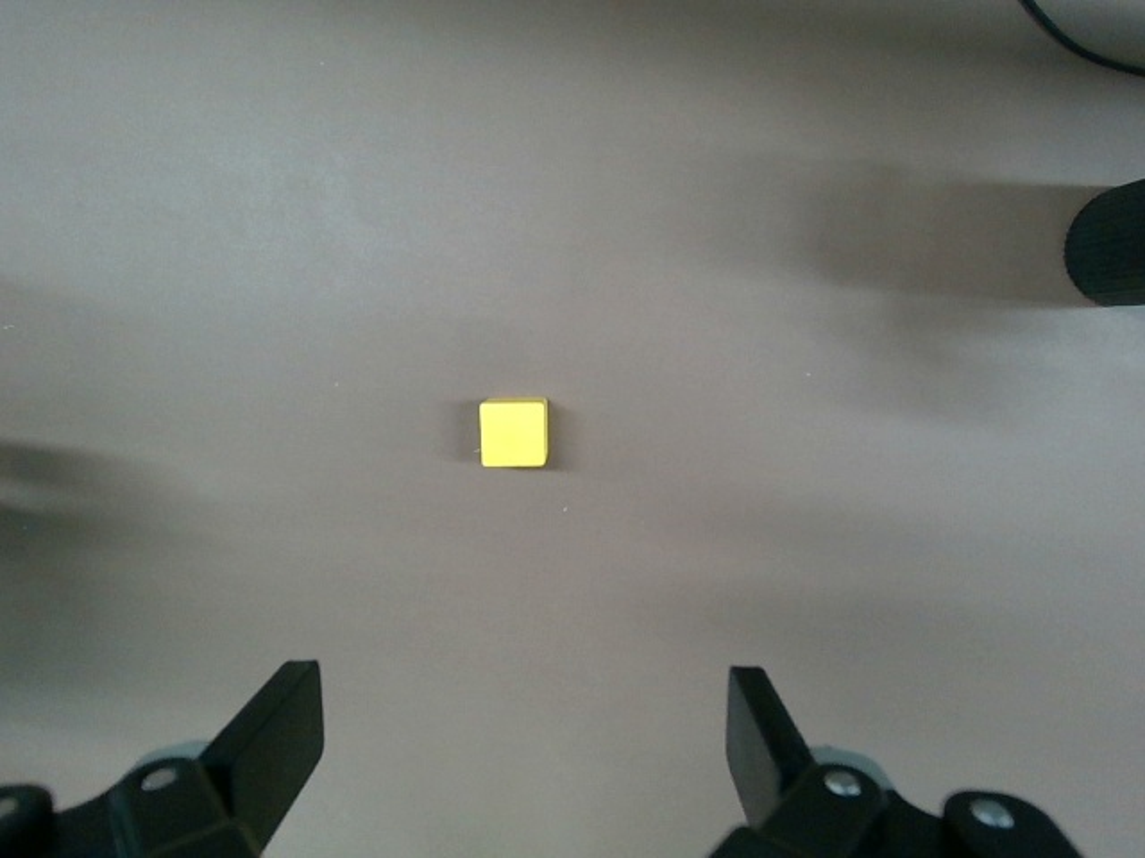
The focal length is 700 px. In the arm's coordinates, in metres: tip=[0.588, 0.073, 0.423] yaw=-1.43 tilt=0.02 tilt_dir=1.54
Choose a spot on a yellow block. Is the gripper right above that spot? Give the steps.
Yellow block: pixel (514, 424)
Where the gripper would land: (569, 445)
Error right in the image ≈ -0.041 m
Error up in the image ≈ 0.024 m
Image right, in the arm's axes = (cos(yaw), sin(yaw)) = (cos(-1.43), sin(-1.43)) = (0.140, -0.990)
Image up, in the arm's axes = (-sin(yaw), cos(yaw)) = (0.990, 0.140)
Move = error right · image right + error up · image up = -0.041 · (0.140, -0.990) + 0.024 · (0.990, 0.140) = (0.018, 0.044) m
Target = tip + move = (0.588, 0.073) + (0.018, 0.044) = (0.606, 0.117) m
Length of the move = √(0.018² + 0.044²) = 0.048 m
Lined up (within 0.02 m)? 0.048 ≥ 0.02, so no
